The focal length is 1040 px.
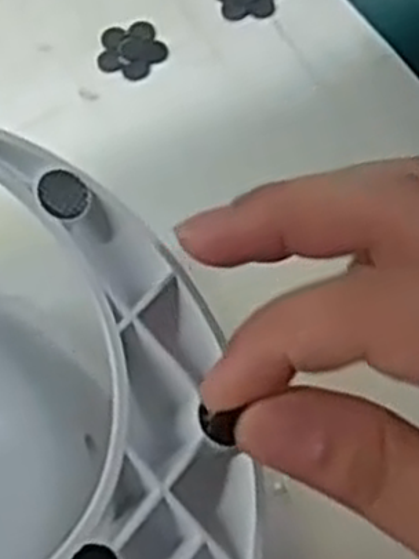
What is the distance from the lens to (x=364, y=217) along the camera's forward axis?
202 mm

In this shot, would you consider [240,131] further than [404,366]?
Yes

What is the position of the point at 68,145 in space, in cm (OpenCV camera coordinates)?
(-5.1, -4.8, 37.0)

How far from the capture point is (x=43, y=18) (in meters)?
0.40

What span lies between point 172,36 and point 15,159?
0.20m

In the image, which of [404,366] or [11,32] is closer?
[404,366]

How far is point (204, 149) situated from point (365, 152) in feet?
0.19

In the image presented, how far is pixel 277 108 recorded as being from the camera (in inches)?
14.69

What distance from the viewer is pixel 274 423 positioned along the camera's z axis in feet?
0.66

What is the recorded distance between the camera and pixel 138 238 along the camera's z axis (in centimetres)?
21.7

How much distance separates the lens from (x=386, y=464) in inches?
7.85

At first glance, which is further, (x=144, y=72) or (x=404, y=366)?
(x=144, y=72)

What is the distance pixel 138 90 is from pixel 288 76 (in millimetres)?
56

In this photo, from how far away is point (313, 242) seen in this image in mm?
205

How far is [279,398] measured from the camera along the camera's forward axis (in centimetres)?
20.2

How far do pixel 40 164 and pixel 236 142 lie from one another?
0.17 metres

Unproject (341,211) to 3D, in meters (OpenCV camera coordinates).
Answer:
(0.026, -0.013, 0.203)

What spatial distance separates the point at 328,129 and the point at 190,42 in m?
0.07

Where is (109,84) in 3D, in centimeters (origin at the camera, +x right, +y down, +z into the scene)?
(-3.7, -7.3, 38.4)

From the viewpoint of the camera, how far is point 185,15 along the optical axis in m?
0.40
